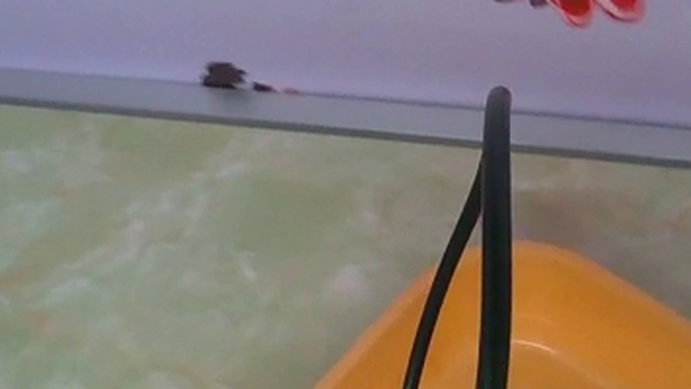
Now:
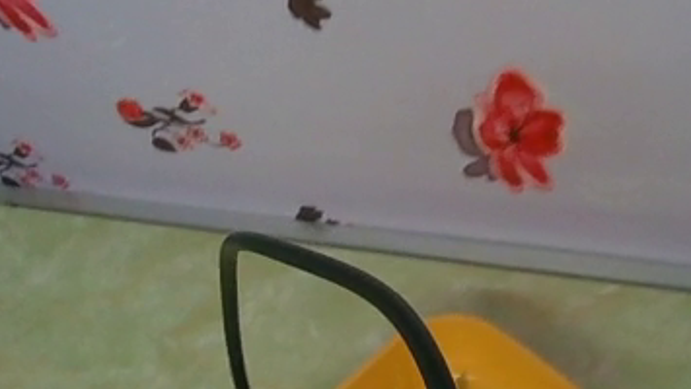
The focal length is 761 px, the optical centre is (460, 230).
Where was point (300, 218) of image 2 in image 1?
[209, 84]
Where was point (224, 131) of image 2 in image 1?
out of view
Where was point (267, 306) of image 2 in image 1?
[165, 229]
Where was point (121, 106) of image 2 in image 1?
out of view
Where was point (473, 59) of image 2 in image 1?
out of view
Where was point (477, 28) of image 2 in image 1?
out of view
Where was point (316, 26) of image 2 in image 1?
out of view
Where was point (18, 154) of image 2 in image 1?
out of view
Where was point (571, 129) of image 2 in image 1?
out of view
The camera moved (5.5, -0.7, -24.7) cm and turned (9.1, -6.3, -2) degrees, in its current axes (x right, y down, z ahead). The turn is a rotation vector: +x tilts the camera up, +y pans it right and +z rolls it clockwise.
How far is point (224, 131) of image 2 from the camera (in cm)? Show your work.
Match in image 1: out of view, so can't triangulate
Estimated depth ≈ 65.2 cm
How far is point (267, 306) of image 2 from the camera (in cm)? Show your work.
Match in image 1: (165, 229)
Lens distortion: small
Without the rotation = (165, 229) rotated by (-9.1, 6.3, 2) degrees = (253, 340)
Parallax in y = 340 - 306 = 34 px
Pixels from centre = 340 - 230 = 110 px
Depth = (focal length · move down - pixels from centre · move ahead) / parallax = (761 · (-0.7) - 110 · (-24.7)) / 34 = (-532.7 - (-2717)) / 34 = 2184.3 / 34 = 64.2 cm
